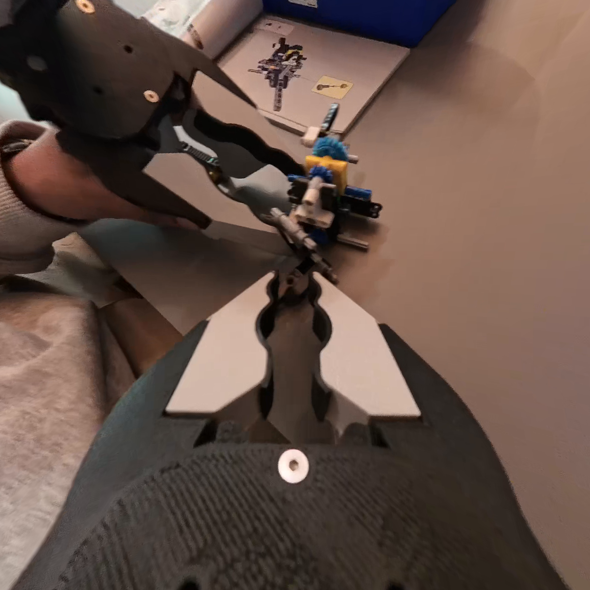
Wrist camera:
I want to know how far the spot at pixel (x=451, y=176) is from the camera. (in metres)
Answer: Approximately 0.186m.
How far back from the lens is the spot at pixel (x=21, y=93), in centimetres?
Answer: It's roughly 10.6cm from the lens.
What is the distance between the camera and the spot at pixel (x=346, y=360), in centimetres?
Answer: 7.8cm from the camera.
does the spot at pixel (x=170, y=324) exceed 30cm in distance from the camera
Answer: no
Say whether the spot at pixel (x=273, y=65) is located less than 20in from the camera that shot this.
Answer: yes
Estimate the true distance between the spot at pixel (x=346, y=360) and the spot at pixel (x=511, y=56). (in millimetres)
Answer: That's roughly 309mm.
